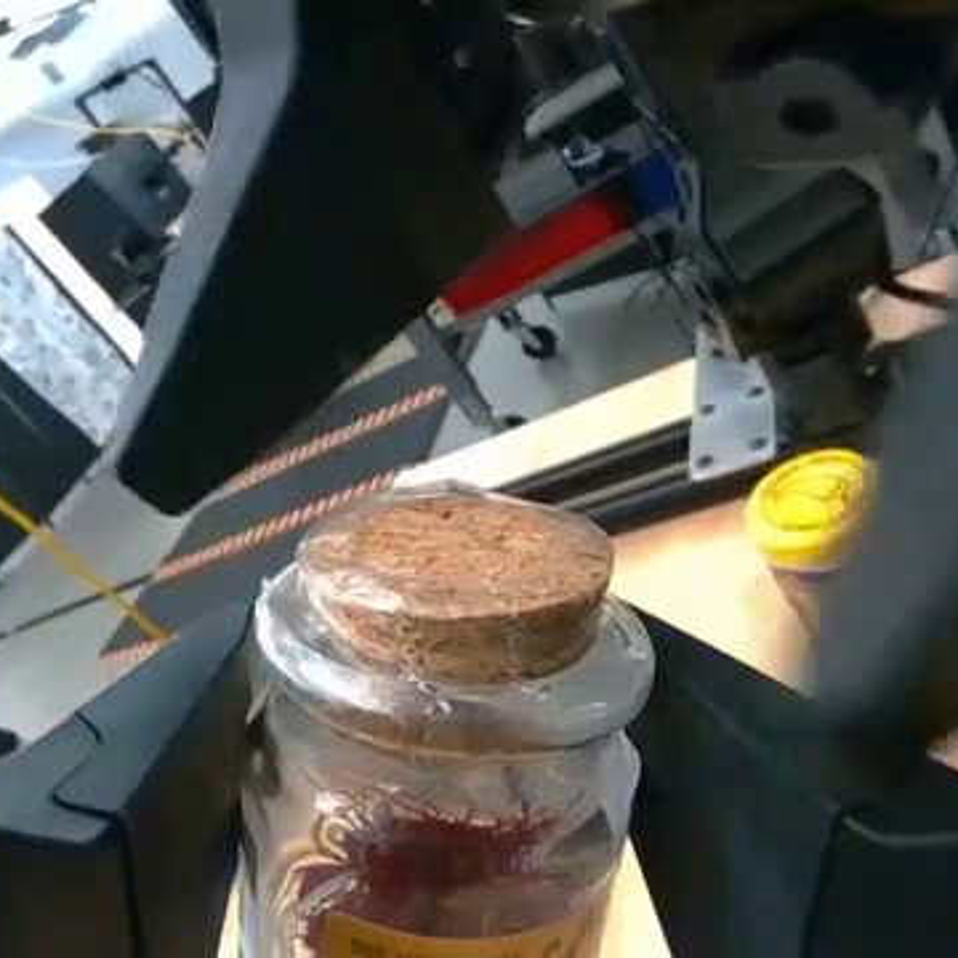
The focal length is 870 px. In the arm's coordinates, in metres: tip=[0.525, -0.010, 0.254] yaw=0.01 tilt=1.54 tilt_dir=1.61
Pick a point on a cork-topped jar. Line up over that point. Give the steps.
Cork-topped jar: at (451, 698)
Spot straight below the gripper: (437, 637)
Error right in the picture ≈ 0.009 m
Error up in the picture ≈ -0.037 m
Picture right, in the arm's axes = (cos(yaw), sin(yaw)) = (cos(0.01), sin(0.01)) = (1.000, 0.010)
Picture up, in the arm's axes = (-sin(yaw), cos(yaw)) = (-0.010, 1.000)
Move = error right · picture right + error up · picture up = 0.009 · (1.000, 0.010) + (-0.037) · (-0.010, 1.000) = (0.009, -0.037) m
Target = tip + move = (0.525, -0.010) + (0.009, -0.037) = (0.534, -0.047) m
Distance to move = √(0.009² + (-0.037)²) = 0.038 m
Lined up before moving (within 0.02 m)? 0.038 ≥ 0.02, so no
